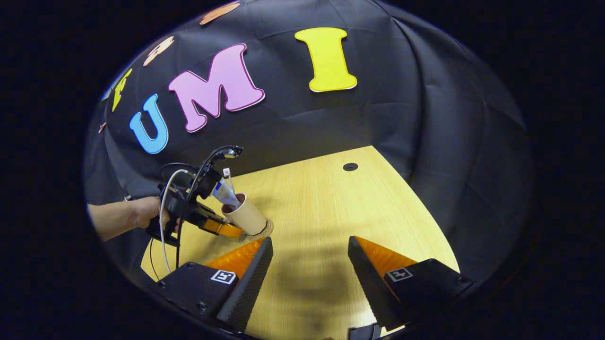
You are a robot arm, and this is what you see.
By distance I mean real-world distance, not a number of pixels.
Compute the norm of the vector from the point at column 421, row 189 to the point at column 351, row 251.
25.8in
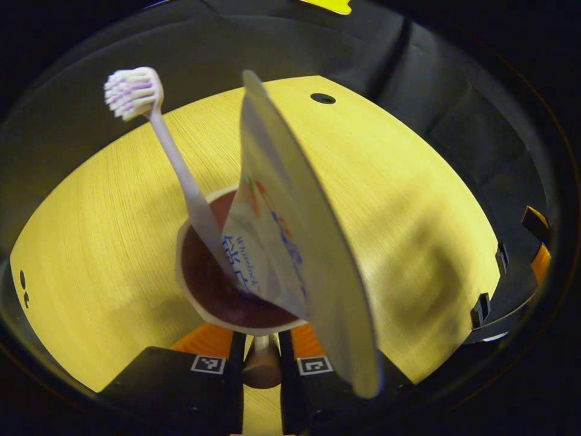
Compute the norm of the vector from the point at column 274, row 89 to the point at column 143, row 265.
16.1in
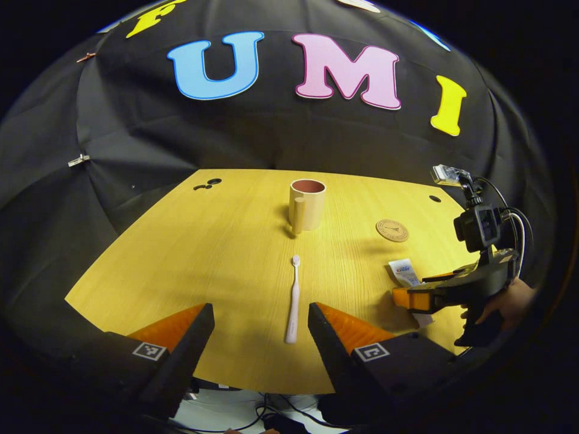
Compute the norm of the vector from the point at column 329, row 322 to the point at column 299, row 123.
23.9in
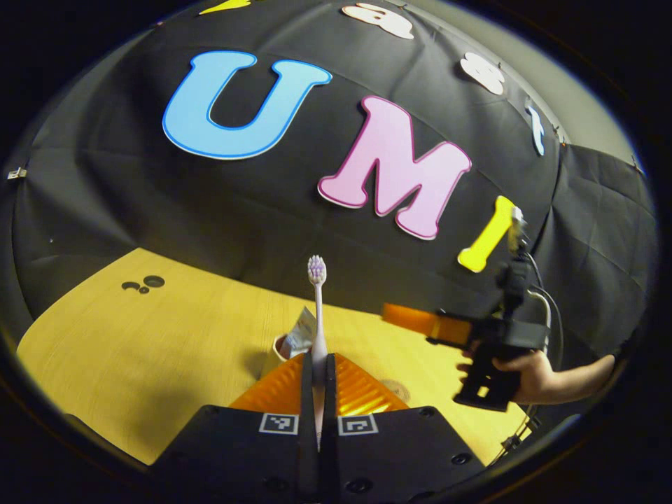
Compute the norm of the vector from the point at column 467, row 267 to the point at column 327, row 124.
25.0in
